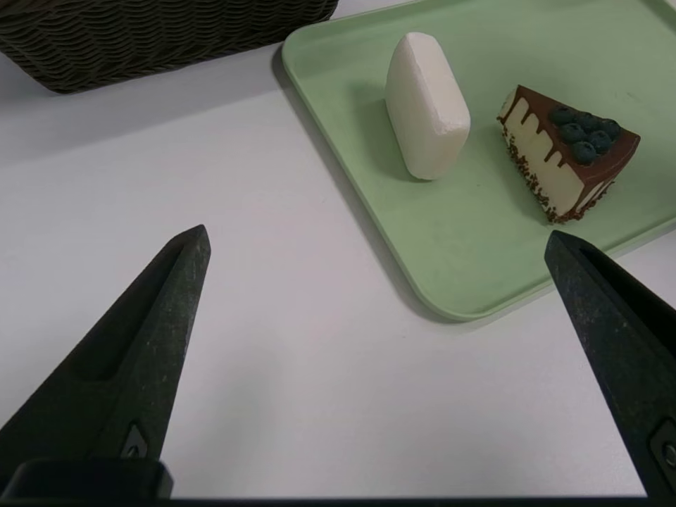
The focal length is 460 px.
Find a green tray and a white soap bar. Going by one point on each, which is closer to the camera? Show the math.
Green tray: pixel (612, 55), depth ≈ 40.8 cm
White soap bar: pixel (424, 99), depth ≈ 28.1 cm
Depths: 28.1 < 40.8
Closer to the camera: white soap bar
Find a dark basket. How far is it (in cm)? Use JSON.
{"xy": [86, 44], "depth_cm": 28.8}
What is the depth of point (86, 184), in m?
0.297
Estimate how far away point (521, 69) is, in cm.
38.5
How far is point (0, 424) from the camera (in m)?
0.230
